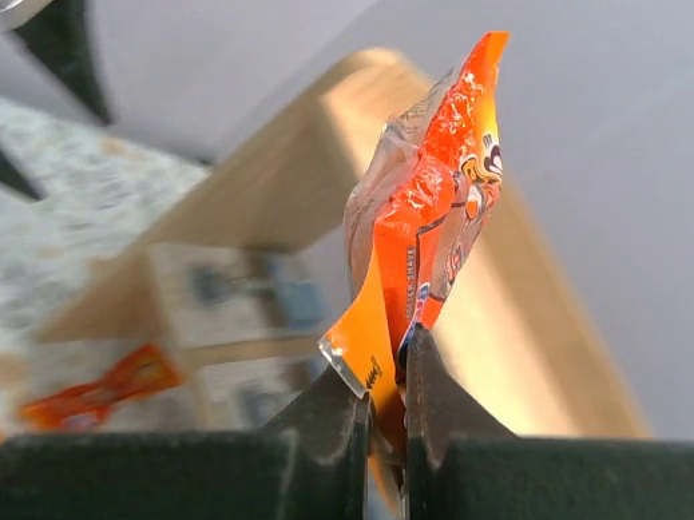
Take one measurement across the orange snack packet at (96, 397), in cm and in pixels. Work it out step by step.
Real span ~ 15.0 cm
Opposite edges: (36, 428), (168, 361)
Apparent span = sqrt((168 - 36)**2 + (428 - 361)**2) = 148 px
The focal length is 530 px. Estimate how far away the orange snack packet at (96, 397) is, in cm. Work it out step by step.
Depth = focal length * real span / apparent span = 530 * 15.0 / 148 = 53.7 cm
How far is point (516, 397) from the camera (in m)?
0.38
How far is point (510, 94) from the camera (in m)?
0.70
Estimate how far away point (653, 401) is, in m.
0.58
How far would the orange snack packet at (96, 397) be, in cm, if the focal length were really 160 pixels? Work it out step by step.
Depth = focal length * real span / apparent span = 160 * 15.0 / 148 = 16.2 cm
